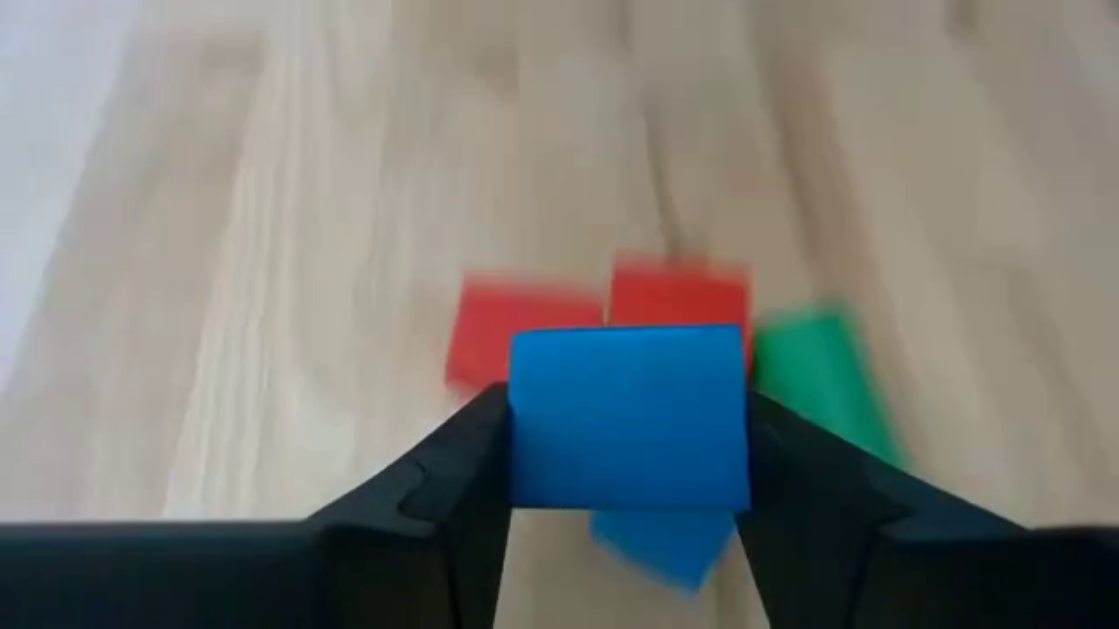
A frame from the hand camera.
**Question:** To reach the red block at 507,306 starting at the green cylinder at 813,376, which would be the wrong way to move in the image, left or right?
**Answer:** Right

**Question:** Which direction should the green cylinder at 813,376 be pushed, away from the camera or toward the camera, so it ends up the same distance from the lens as the blue block at 626,393?
**Answer:** Toward the camera

**Question:** If the arms must not cross, with one working from the image's left and the other from its right, which object goes to the right arm, the red block at 507,306 or the green cylinder at 813,376?
**Answer:** The green cylinder

